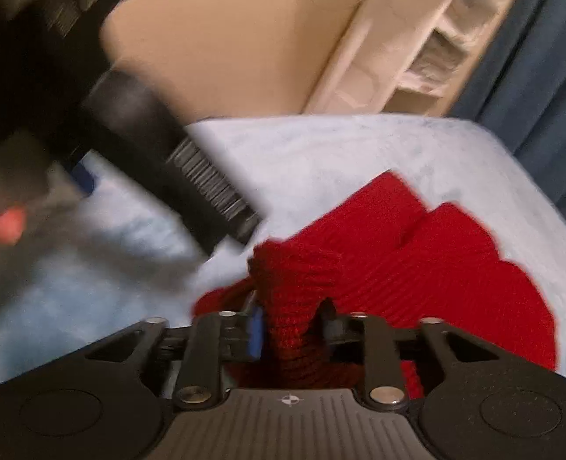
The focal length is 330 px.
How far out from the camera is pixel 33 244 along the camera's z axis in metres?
0.156

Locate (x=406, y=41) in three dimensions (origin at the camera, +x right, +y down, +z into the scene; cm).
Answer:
(37.1, -56.6, 81.6)

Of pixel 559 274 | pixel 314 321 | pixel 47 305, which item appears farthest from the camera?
pixel 559 274

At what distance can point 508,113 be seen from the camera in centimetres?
101.3

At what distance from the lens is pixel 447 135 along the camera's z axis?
736 mm

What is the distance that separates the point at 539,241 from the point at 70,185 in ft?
2.849

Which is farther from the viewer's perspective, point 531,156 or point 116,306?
point 531,156

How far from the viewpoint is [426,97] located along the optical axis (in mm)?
1074

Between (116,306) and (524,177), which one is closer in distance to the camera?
(116,306)

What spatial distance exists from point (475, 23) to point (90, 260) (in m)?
1.419

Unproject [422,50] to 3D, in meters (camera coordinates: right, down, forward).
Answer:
(0.432, -0.560, 0.842)

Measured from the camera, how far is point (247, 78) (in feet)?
2.779

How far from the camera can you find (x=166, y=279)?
0.185 m

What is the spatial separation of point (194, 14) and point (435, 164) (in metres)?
0.593

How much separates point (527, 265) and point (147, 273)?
0.599 metres

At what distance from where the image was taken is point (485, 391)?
0.170 ft

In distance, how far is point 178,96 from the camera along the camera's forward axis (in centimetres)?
74.9

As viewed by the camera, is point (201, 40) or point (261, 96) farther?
point (261, 96)

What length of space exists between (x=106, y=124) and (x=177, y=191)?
0.042m

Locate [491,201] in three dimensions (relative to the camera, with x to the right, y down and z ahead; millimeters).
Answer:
(430, -56, 576)

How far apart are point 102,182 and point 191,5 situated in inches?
22.69

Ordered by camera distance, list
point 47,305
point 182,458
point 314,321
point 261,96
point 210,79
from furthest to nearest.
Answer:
point 261,96 → point 210,79 → point 47,305 → point 314,321 → point 182,458

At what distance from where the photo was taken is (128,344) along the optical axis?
8.1cm
